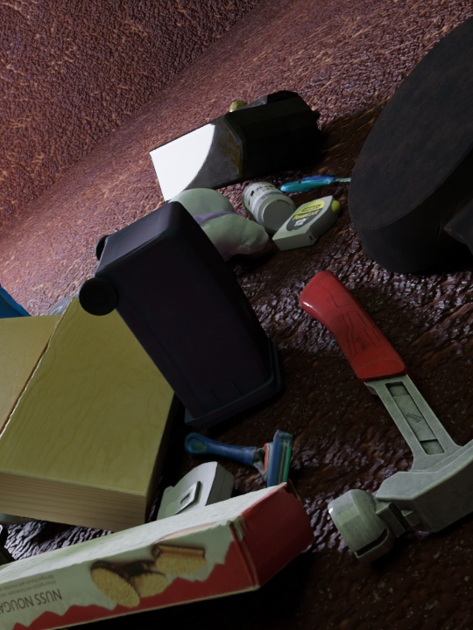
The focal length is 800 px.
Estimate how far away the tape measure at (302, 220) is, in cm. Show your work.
Edges: (333, 197), (281, 250)
True size across the view ~ 7.7 cm
Size in the image = sqrt((333 - 281)**2 + (250 - 197)**2) = 74 px
Depth = focal length * true size / size in the image = 800 * 7.7 / 74 = 83.2 cm
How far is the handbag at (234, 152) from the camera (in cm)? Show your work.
Edges: (153, 165), (318, 114)
True size across the view ~ 22.5 cm
Size in the image = sqrt((318 - 153)**2 + (165 - 114)**2) = 173 px
Depth = focal length * true size / size in the image = 800 * 22.5 / 173 = 104.0 cm
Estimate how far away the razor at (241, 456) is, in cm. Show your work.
Edges: (184, 447), (292, 443)
True size across the view ~ 7.8 cm
Size in the image = sqrt((292 - 184)**2 + (447 - 443)**2) = 108 px
Depth = focal length * true size / size in the image = 800 * 7.8 / 108 = 57.8 cm
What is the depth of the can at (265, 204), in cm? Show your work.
Edges: (247, 185), (286, 221)
True size across the view ~ 6.0 cm
Size in the image = sqrt((286 - 247)**2 + (221 - 185)**2) = 53 px
Depth = focal length * true size / size in the image = 800 * 6.0 / 53 = 90.6 cm
